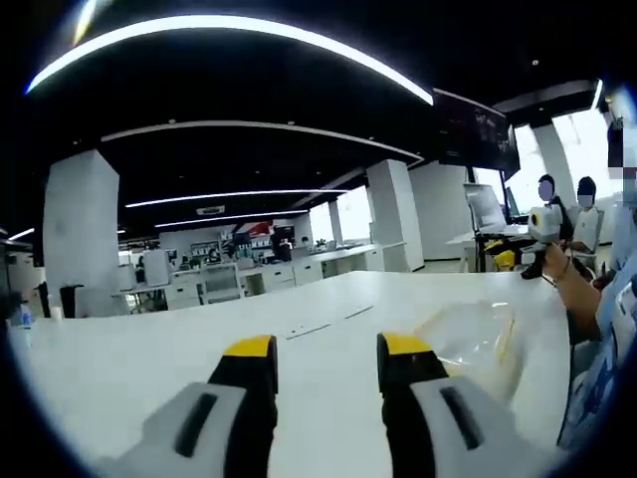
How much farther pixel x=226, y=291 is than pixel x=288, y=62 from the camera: 0.59 m.
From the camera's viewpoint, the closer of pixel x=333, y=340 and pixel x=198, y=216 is pixel x=333, y=340.
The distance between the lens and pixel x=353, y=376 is 0.29 m.
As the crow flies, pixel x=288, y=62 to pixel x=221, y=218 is 4.53 m.
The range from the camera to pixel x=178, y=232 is 4.80 m.
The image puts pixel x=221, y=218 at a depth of 5.19 m.
